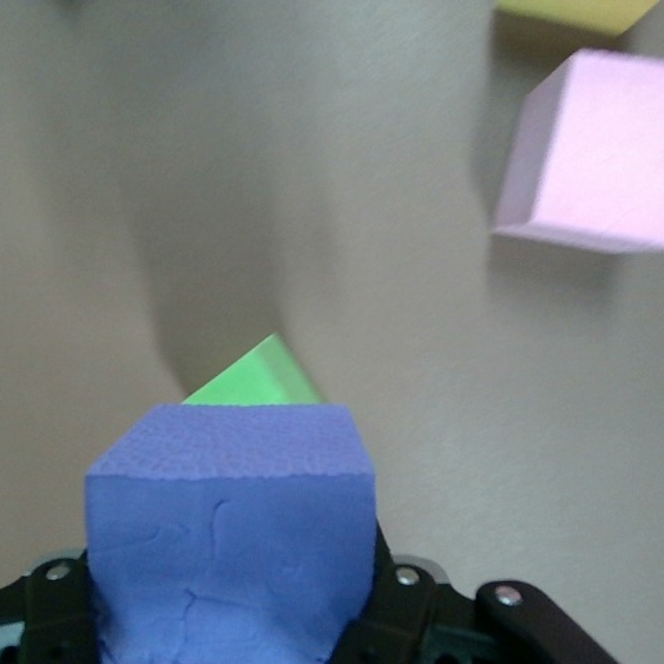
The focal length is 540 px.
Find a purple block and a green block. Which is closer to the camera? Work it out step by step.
Purple block: pixel (231, 512), depth ≈ 10.7 cm
Green block: pixel (266, 376), depth ≈ 22.4 cm
Comparison: 10.7 < 22.4
Closer to the camera: purple block
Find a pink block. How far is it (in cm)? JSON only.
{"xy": [613, 169], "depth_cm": 19.9}
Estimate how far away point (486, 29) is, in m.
0.251
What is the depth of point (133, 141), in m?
0.277
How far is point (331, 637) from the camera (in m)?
0.111
